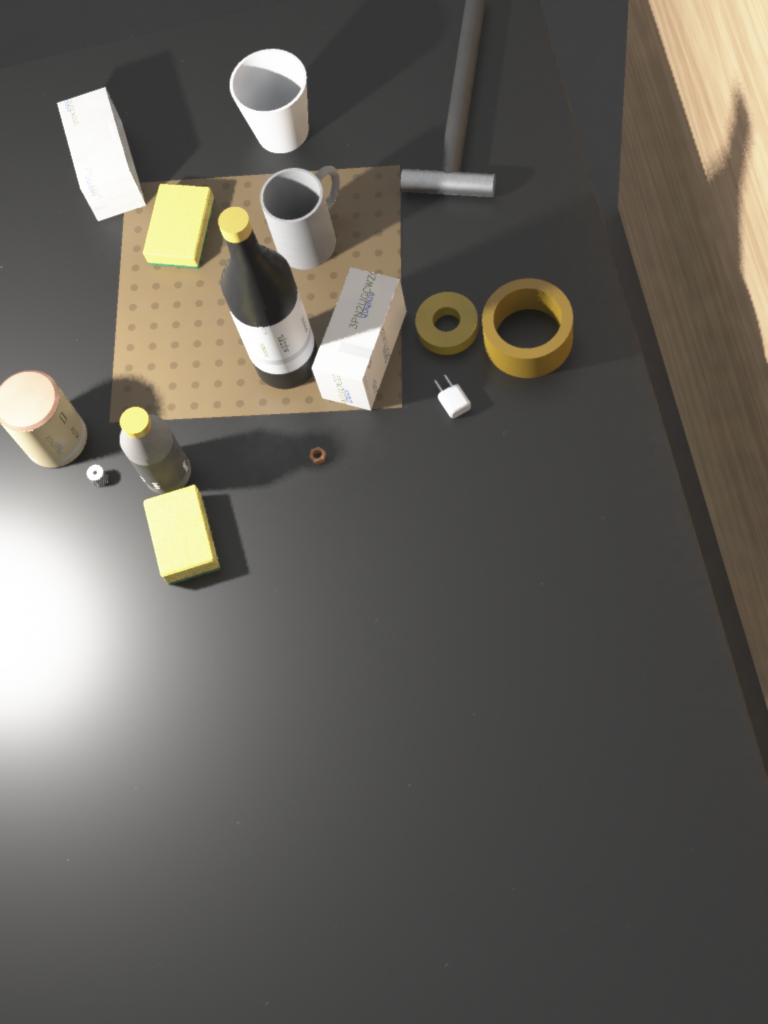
The point at (439, 615) is how far from the camera? Reply in plain English. -> The point at (439, 615) sits 1.62 m from the camera.
Find the depth of the point at (194, 559). Reply in plain English. -> The camera's distance to the point at (194, 559) comes out to 1.64 m.
Report the depth value at the sponge at (179, 226). Reply in plain English. -> From the lens, the sponge at (179, 226) is about 1.80 m away.
How much distance separates the camera from the hammer at (457, 123)? Reply in plain English. -> The distance between the lens and the hammer at (457, 123) is 1.81 m.
Checking: how far is the mug at (294, 202) from my camera right now? Reply in plain English. -> Relative to the camera, the mug at (294, 202) sits at a depth of 1.78 m.
